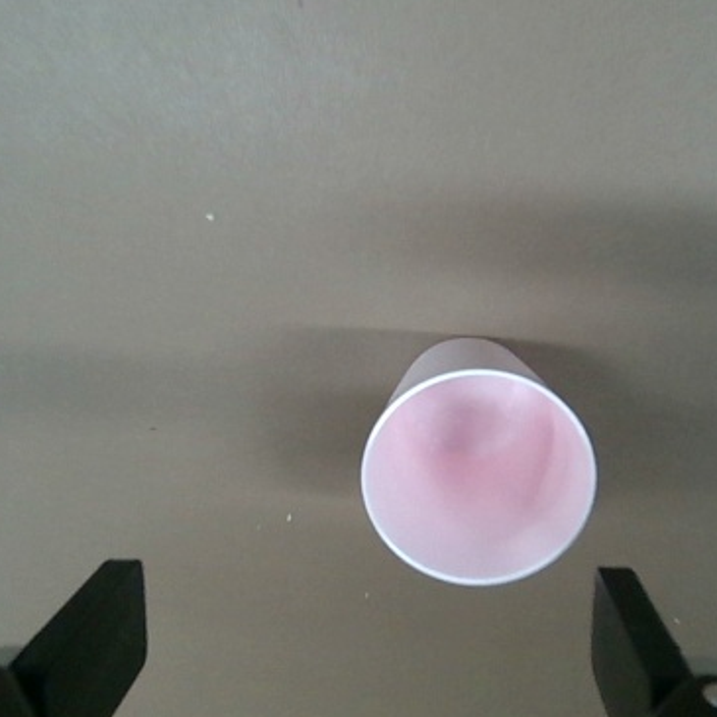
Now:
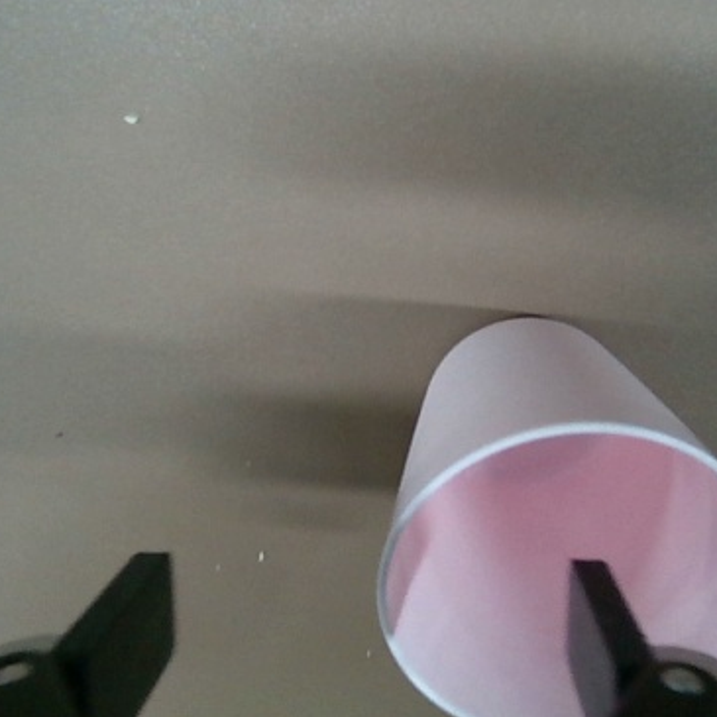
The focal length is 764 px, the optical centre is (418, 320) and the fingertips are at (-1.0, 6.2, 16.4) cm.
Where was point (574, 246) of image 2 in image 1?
[541, 297]
